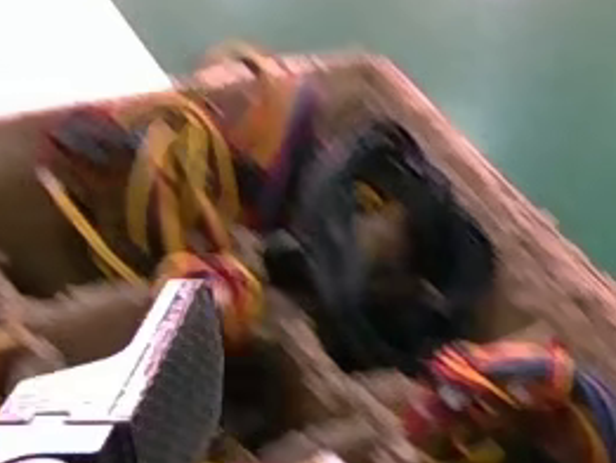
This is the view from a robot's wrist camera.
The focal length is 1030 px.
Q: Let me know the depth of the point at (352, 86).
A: 44.6 cm
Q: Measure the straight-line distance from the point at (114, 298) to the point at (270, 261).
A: 5.4 cm
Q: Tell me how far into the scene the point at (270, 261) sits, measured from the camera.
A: 36.8 cm
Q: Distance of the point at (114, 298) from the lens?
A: 36.6 cm
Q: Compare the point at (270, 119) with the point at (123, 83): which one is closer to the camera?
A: the point at (270, 119)
